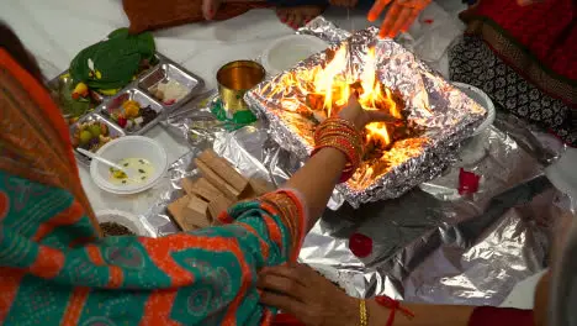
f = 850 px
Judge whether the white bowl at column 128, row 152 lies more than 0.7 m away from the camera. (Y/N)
Y.
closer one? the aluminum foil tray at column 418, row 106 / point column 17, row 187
Point column 17, row 187 sits closer.
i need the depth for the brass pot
Roughly 1.44 m.
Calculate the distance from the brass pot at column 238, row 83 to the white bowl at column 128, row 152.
That's roughly 0.22 m.
